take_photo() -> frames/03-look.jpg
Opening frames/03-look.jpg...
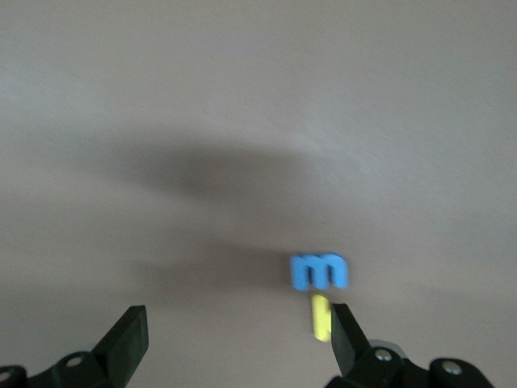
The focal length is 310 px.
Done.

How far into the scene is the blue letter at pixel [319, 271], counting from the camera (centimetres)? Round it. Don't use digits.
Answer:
twenty-one centimetres
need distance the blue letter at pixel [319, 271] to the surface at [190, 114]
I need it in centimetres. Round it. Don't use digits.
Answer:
fourteen centimetres
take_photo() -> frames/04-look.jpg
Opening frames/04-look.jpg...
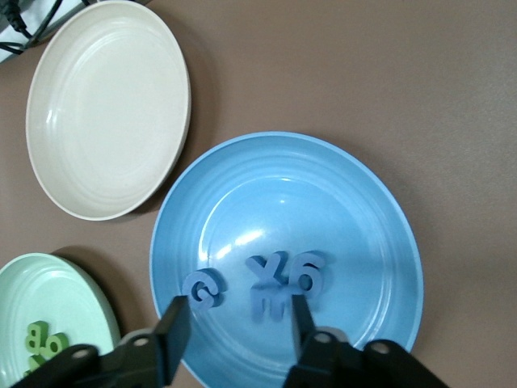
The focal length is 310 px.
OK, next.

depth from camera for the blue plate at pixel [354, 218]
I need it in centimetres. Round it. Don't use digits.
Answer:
twenty-one centimetres
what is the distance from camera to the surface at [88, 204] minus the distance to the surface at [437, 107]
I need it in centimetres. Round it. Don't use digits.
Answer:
ten centimetres
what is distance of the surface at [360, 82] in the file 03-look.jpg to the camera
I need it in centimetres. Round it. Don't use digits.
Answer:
twenty-one centimetres
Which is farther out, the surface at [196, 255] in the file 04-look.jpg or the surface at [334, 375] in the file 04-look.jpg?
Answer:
the surface at [196, 255] in the file 04-look.jpg
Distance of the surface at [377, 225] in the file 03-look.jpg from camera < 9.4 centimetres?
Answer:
no
